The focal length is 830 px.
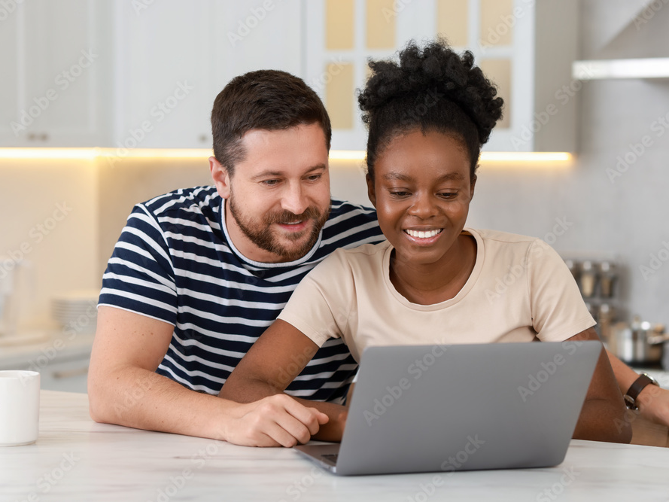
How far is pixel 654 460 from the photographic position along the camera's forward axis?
1.01 m

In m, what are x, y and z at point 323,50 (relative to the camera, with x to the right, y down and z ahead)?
(-0.04, -0.72, 3.00)

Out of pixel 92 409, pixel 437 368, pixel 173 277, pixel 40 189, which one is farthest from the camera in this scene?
pixel 40 189

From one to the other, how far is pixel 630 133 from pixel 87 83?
6.64 feet

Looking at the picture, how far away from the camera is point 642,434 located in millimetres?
1300

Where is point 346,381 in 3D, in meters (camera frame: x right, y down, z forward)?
(0.02, 0.25, 1.62)

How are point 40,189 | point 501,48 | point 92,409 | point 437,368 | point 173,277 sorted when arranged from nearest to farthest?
point 437,368 → point 92,409 → point 173,277 → point 501,48 → point 40,189

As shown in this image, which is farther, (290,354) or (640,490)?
(290,354)

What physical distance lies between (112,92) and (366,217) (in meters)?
1.95

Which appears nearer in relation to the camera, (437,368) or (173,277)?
(437,368)

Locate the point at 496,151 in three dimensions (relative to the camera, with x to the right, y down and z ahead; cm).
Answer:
(55, -34, 280)

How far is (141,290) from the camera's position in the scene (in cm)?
142

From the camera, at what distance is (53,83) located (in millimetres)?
3028

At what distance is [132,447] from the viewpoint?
106 cm

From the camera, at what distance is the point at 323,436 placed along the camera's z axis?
3.67 feet

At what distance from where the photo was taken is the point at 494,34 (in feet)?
9.16

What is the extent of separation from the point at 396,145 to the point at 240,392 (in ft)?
1.46

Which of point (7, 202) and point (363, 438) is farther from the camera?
point (7, 202)

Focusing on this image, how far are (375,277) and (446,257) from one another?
122 millimetres

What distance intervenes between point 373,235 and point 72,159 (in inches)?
90.8

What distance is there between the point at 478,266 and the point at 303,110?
1.29 ft

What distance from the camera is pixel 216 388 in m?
1.57

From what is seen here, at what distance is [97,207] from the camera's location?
12.3 feet
